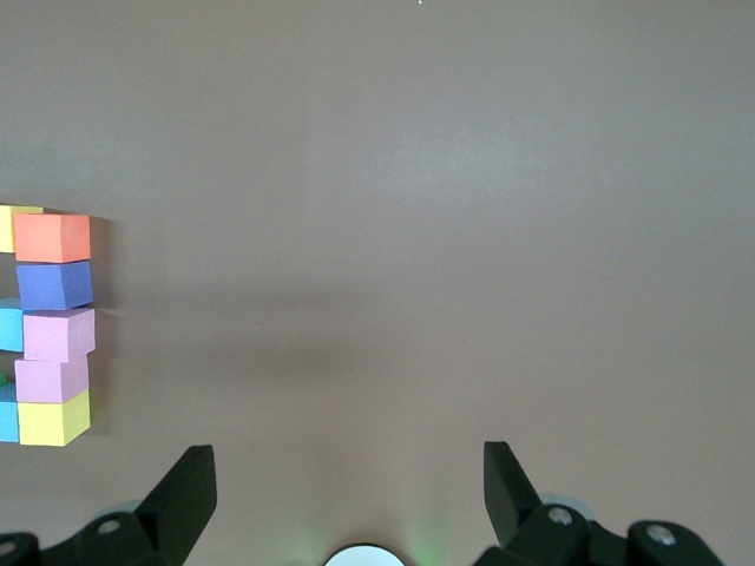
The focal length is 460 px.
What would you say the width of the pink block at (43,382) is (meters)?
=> Approx. 0.056 m.
